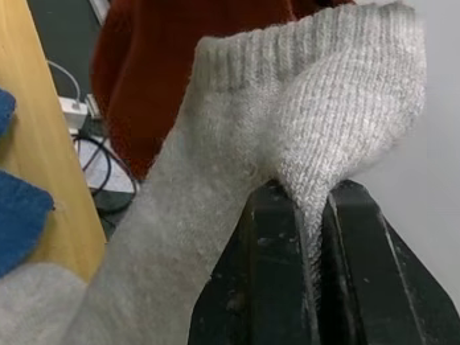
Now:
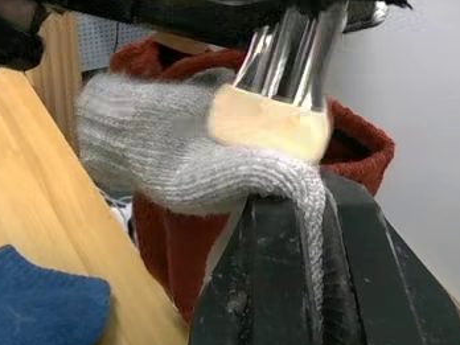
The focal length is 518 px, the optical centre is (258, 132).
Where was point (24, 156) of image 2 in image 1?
out of view
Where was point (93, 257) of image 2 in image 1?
[5, 71]
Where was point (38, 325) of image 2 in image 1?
out of view
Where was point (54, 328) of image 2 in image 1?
out of view
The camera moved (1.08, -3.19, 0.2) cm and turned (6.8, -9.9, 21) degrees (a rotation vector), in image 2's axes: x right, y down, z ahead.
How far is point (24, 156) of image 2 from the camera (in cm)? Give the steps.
In image 1: out of view, so can't triangulate
Depth ≈ 40.4 cm
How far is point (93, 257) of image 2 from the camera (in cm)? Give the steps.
In image 1: (5, 71)
Lens distortion: small
Without the rotation = (5, 71) rotated by (-6.8, 9.9, -21) degrees = (112, 207)
Parallax in y = 207 − 257 = -50 px
Pixels from centre = 207 − 132 = 75 px
Depth = (focal length × move down − pixels from centre × move ahead) / parallax = (518 × (-3.19) − 75 × 0.2) / (-50) = (-1652.42 − 15) / (-50) = -1667.42 / (-50) = 33.3 cm
